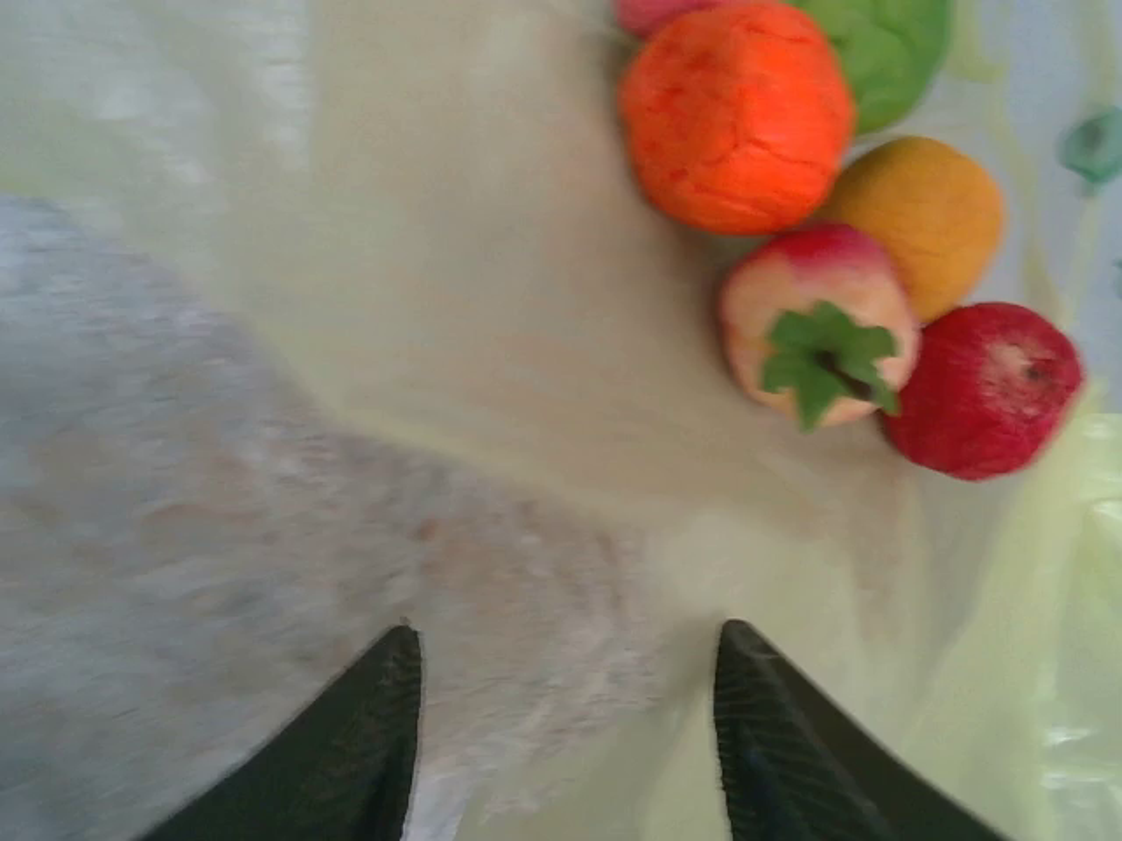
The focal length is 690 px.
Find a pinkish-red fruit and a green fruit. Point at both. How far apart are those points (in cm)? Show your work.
Pinkish-red fruit: at (987, 395), depth ≈ 23.8 cm
Green fruit: at (889, 42), depth ≈ 21.2 cm
Difference in the image plane ≈ 11.8 cm
Depth difference = 23.8 - 21.2 = 2.6 cm
Straight-line distance = √(difference in the image plane² + depth difference²) = √(11.8² + 2.6²) = 12.1 cm
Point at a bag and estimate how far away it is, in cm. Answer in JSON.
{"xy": [391, 183], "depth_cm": 15.1}
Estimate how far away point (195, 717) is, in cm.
10.8
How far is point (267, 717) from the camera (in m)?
0.114
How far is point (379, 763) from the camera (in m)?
0.077
